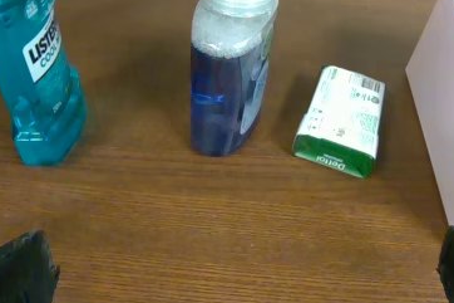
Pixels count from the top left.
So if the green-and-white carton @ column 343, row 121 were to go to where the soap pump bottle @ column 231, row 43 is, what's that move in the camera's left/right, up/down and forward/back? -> left: 7.9 cm, up: 4.7 cm, back: 6.7 cm
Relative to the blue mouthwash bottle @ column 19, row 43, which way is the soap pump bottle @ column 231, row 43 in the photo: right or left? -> right
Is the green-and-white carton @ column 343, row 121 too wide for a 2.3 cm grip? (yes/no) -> yes
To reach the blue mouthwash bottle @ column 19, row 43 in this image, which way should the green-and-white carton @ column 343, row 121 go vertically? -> up
